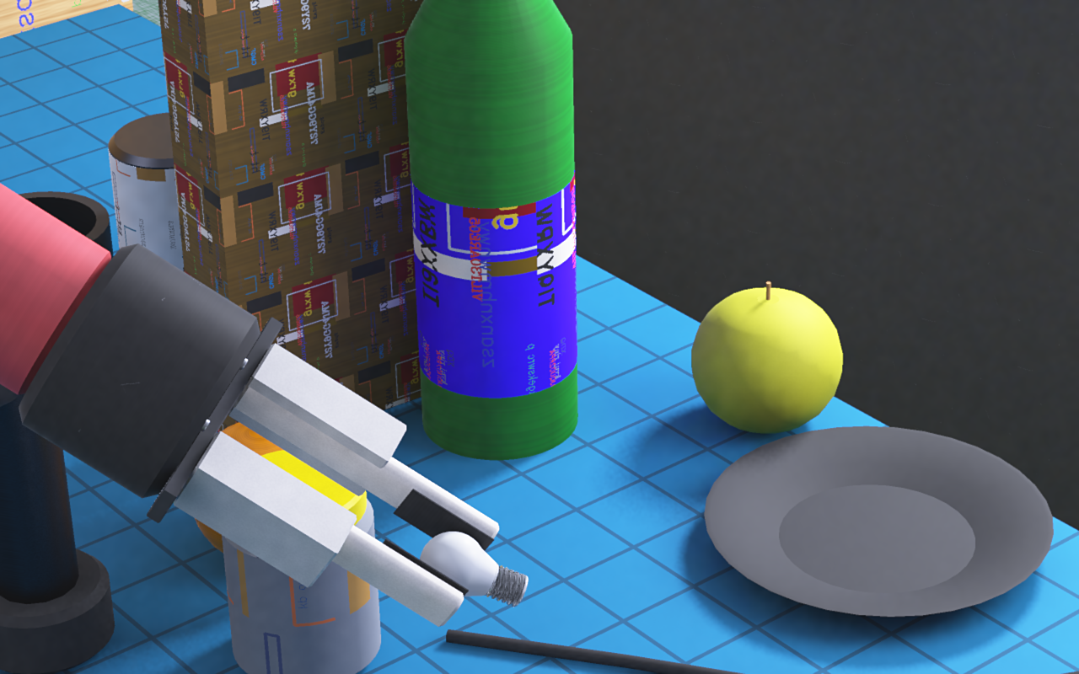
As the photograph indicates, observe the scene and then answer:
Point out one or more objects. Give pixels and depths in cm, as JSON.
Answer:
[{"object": "plate", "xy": [878, 521], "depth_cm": 139.0}]

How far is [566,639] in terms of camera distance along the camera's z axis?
1310 mm

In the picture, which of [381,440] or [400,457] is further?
[400,457]

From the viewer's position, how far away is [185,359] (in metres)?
0.994

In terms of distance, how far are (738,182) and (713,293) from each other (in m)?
0.106

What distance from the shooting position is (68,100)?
189.3 cm

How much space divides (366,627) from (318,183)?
265 millimetres

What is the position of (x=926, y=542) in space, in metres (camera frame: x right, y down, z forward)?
(0.201, 0.106, 1.372)

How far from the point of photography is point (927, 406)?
1861mm

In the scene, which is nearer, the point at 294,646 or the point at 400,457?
the point at 294,646

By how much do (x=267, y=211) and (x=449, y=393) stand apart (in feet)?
0.468

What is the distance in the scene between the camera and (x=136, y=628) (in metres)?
1.326

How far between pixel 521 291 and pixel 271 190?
14.3 cm

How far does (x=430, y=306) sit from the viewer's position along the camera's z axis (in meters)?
1.430

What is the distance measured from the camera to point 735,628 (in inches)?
51.77

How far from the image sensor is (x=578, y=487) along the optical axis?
4.697 feet

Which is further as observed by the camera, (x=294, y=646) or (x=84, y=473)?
(x=84, y=473)

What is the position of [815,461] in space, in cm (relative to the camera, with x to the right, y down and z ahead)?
(14.9, 6.7, 142.8)
